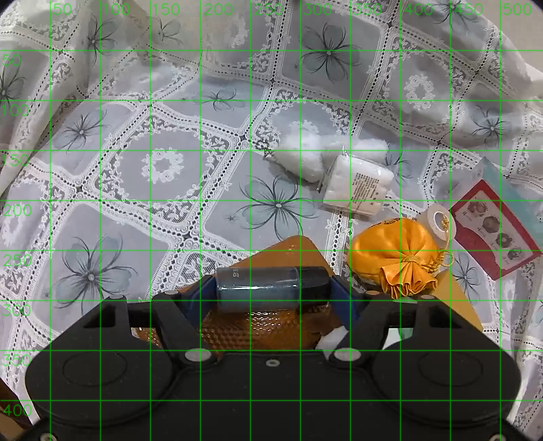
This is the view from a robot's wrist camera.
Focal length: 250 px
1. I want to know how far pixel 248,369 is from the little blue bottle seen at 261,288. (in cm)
8.0
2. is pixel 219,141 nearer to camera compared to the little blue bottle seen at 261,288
No
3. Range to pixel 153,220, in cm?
19.8
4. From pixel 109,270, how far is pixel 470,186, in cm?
37.0
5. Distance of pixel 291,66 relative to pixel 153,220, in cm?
24.2
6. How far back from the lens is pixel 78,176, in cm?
19.0
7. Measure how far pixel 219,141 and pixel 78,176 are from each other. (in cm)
15.5
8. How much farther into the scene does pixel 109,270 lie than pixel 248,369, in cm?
10.9
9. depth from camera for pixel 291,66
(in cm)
27.4
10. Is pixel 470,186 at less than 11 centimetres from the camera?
No
